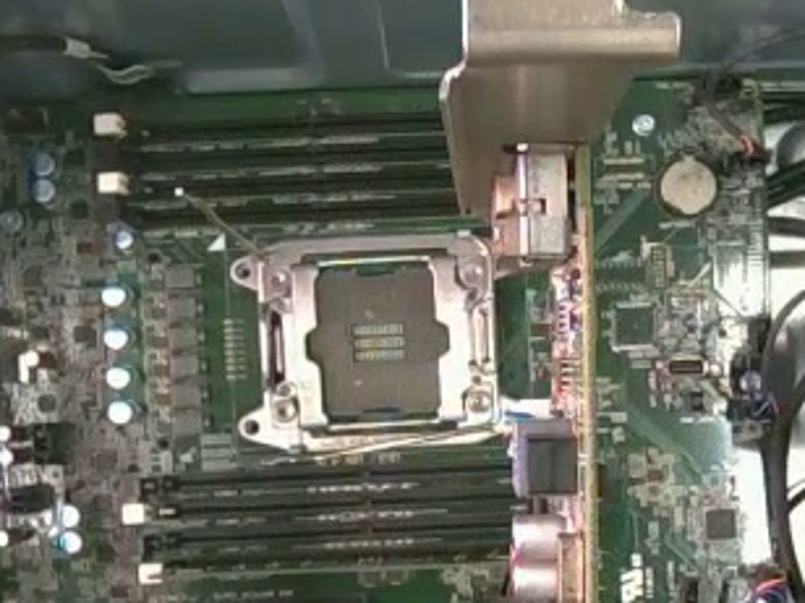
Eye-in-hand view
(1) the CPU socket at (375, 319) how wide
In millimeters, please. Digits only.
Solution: 82
